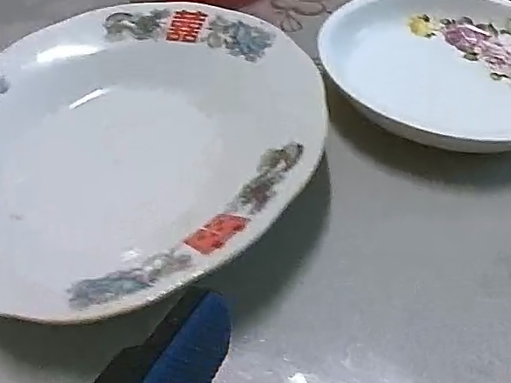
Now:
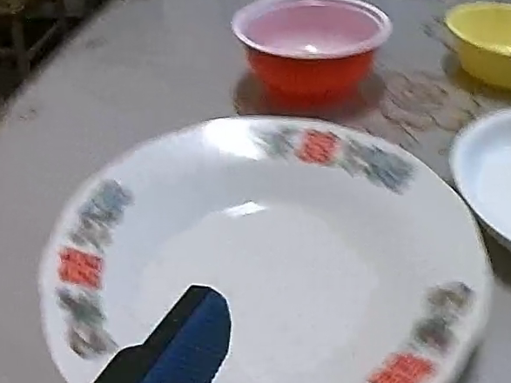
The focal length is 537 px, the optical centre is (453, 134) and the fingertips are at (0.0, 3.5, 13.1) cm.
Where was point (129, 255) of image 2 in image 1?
out of view
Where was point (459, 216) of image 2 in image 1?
[310, 80]
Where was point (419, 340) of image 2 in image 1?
[242, 201]
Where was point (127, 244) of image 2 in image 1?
out of view
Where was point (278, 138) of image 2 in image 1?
[148, 21]
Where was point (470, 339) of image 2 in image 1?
[288, 196]
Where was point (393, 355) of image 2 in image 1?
[216, 216]
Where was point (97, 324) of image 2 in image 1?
out of view
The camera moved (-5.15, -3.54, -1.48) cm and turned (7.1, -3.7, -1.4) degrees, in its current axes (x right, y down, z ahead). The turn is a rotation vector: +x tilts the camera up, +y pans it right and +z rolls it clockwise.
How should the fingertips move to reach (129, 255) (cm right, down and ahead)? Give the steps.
Match in image 1: out of view, so can't triangulate
Estimated depth ≈ 21.3 cm
Right of the camera ≈ -15.2 cm
Down from the camera ≈ 5.7 cm
Offset = (right, down, depth) - fingertips = (-15.2, 5.7, 21.3) - (0.0, 3.5, 13.1) = (-15.2, 2.2, 8.2) cm
Between the fingers? no
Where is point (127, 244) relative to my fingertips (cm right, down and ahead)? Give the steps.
Match in image 1: out of view, so can't triangulate
Estimated depth ≈ 21.5 cm
Right of the camera ≈ -15.4 cm
Down from the camera ≈ 5.2 cm
Offset = (right, down, depth) - fingertips = (-15.4, 5.2, 21.5) - (0.0, 3.5, 13.1) = (-15.4, 1.7, 8.4) cm
Between the fingers? no
